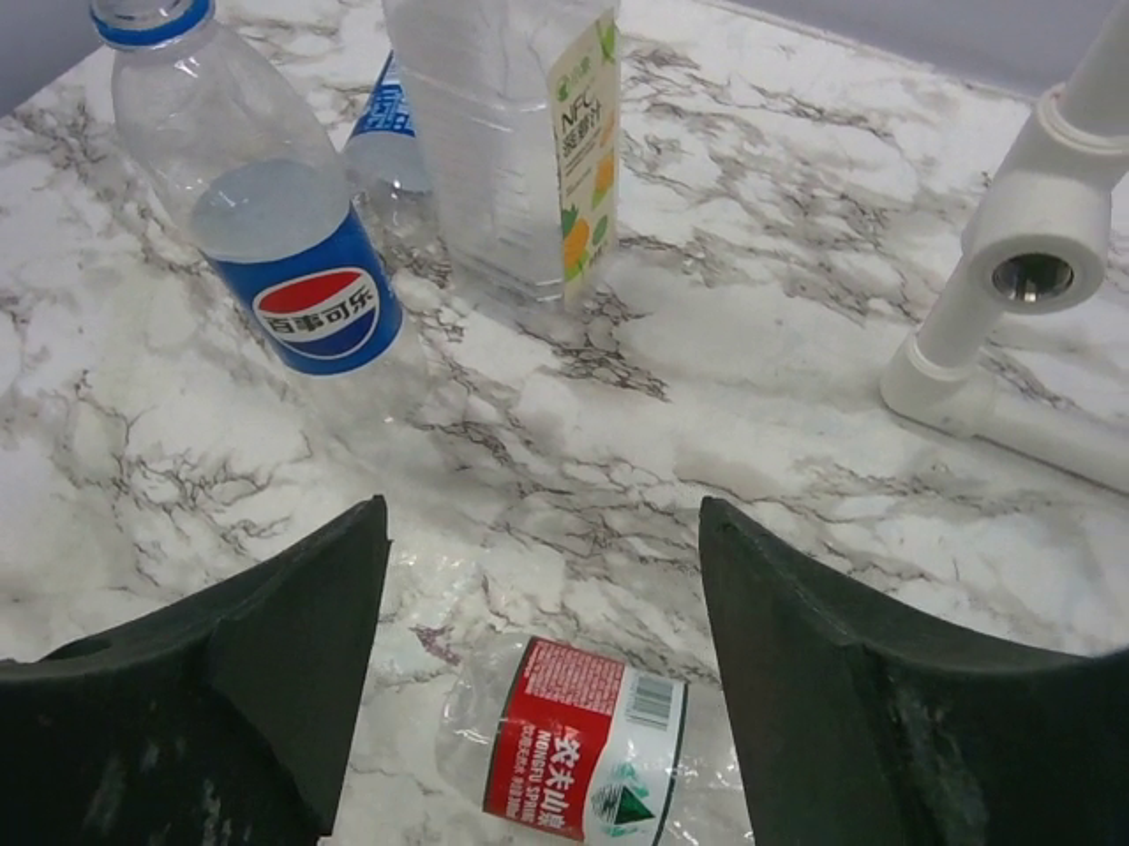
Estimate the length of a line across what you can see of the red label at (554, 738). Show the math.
Physical size ≈ 3.7 cm
Endpoints: (501, 725), (602, 750)
Size in pixels = √((602 − 501)² + (750 − 725)²) = 104 px
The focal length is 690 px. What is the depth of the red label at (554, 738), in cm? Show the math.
Depth = focal length × physical size ÷ size in pixels = 690 × 3.7 ÷ 104 = 24.5 cm
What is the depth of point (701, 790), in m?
0.284
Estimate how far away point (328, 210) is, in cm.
24.4
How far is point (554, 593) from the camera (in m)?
0.328
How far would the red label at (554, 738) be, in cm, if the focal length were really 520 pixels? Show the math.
Depth = focal length × physical size ÷ size in pixels = 520 × 3.7 ÷ 104 = 18.5 cm
